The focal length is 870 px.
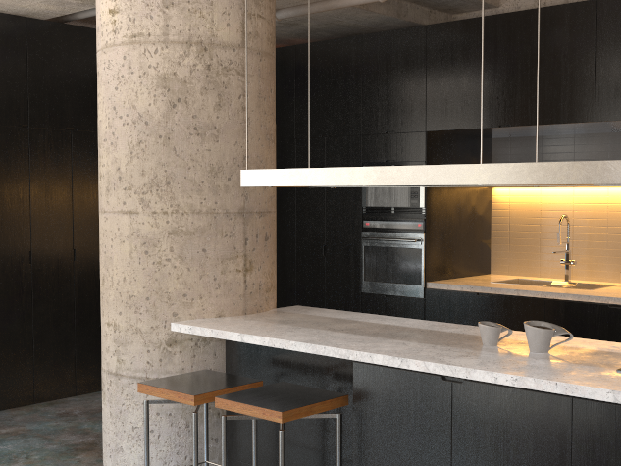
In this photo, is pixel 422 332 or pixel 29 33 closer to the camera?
pixel 422 332

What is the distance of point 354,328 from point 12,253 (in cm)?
337

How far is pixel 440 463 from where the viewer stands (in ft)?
11.9

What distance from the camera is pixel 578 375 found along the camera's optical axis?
11.0 ft

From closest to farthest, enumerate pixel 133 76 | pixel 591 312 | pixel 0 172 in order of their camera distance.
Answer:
pixel 133 76, pixel 591 312, pixel 0 172

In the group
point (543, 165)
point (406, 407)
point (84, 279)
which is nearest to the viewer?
point (543, 165)

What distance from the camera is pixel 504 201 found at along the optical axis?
7647 mm

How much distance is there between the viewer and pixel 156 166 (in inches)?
195

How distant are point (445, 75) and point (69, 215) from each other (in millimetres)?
3229

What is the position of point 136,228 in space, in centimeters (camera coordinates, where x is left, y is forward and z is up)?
(98, 501, 3)

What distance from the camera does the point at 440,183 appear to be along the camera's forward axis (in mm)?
3845

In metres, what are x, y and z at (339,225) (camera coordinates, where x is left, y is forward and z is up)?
(-0.26, 7.65, 0.07)

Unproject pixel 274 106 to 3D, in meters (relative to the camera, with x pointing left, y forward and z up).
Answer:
(0.22, 5.40, 0.78)

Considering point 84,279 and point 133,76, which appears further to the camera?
point 84,279

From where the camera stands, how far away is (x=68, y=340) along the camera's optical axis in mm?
7197

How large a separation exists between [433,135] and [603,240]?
1.65 m

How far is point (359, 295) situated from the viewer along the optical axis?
752cm

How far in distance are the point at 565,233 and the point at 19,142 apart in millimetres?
4462

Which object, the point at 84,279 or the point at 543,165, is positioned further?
the point at 84,279

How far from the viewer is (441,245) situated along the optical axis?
7197 mm

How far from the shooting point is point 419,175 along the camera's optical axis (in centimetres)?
393

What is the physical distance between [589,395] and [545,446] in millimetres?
284

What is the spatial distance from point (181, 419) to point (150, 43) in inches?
83.8
